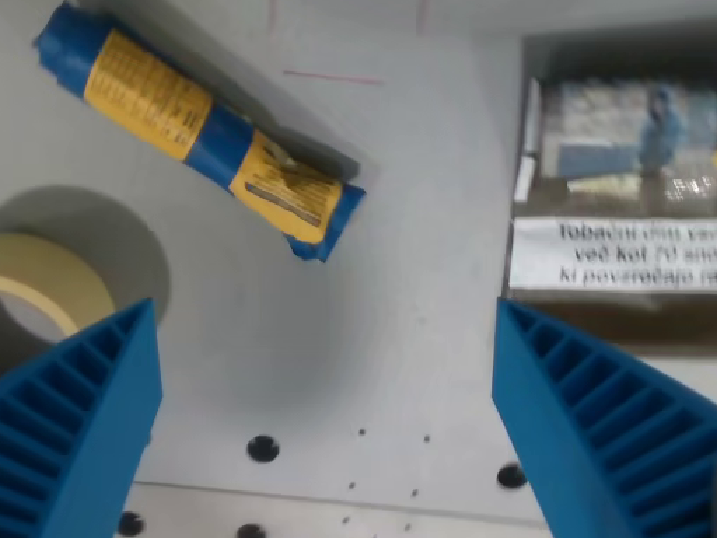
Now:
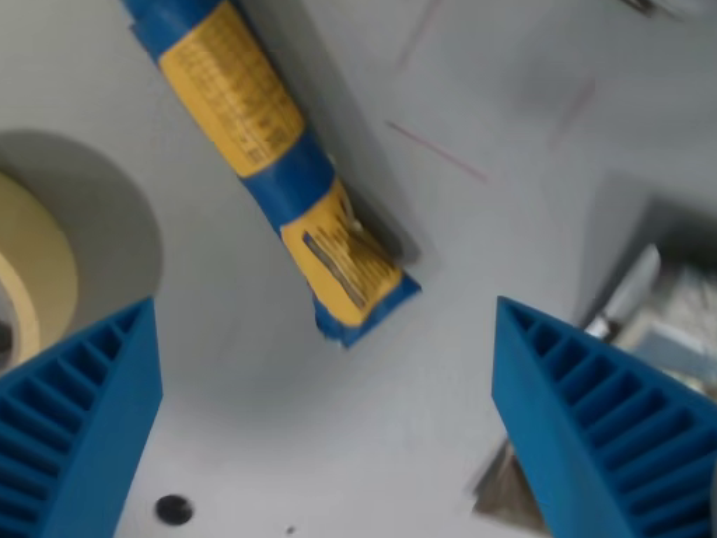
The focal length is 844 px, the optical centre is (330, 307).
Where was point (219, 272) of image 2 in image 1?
[210, 244]
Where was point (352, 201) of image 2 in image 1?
[281, 144]
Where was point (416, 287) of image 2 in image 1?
[361, 192]
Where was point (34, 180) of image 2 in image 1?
[46, 228]
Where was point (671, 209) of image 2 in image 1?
[543, 41]
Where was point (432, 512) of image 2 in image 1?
[469, 374]
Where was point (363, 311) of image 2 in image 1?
[321, 227]
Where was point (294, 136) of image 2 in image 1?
[206, 112]
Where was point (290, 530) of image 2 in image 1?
[362, 431]
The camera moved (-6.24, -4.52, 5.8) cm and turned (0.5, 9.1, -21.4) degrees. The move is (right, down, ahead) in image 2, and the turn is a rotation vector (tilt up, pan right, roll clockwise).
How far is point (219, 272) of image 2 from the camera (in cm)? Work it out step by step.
In image 1: (210, 244)
Lens distortion: small
With the camera's turn undone = (210, 244) rotated by (-0.5, -9.1, 21.4) degrees = (104, 183)
Parallax in x = 104 - 219 = -115 px
Pixels from centre = 104 - 330 = -226 px
Depth = (focal length * move right - pixels from centre * move ahead) / parallax = (844 * (-6.24) - (-226) * 5.8) / (-115) = (-5266.56 - (-1310.8)) / (-115) = -3955.76 / (-115) = 34.4 cm
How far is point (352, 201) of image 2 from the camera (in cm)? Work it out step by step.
In image 1: (281, 144)
Lens distortion: small
With the camera's turn undone = (281, 144) rotated by (-0.5, -9.1, 21.4) degrees = (211, 117)
Parallax in x = 211 - 352 = -141 px
Pixels from centre = 211 - 330 = -119 px
Depth = (focal length * move right - pixels from centre * move ahead) / parallax = (844 * (-6.24) - (-119) * 5.8) / (-141) = (-5266.56 - (-690.2)) / (-141) = -4576.36 / (-141) = 32.5 cm
